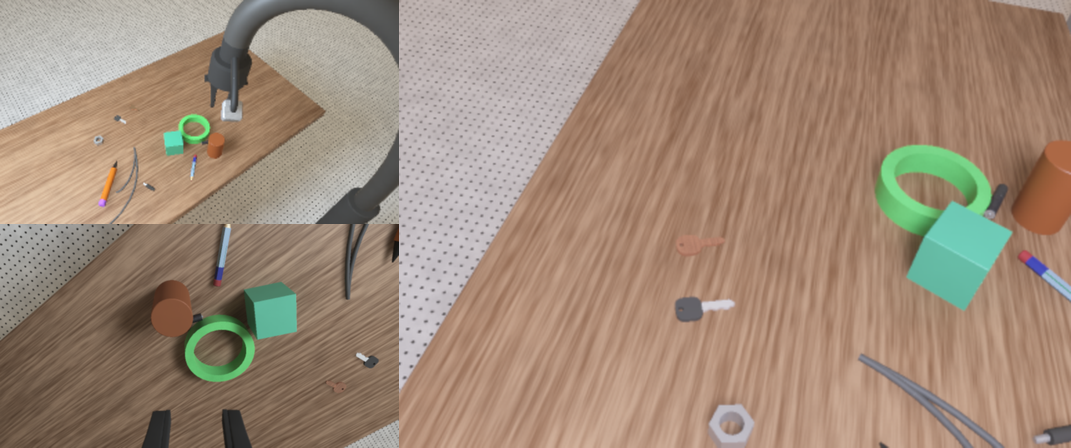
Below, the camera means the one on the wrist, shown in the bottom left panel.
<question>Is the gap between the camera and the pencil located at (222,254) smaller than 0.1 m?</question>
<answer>no</answer>
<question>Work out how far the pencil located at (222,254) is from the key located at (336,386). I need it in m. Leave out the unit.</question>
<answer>0.305</answer>
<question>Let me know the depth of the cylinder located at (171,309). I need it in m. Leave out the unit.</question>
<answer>0.300</answer>
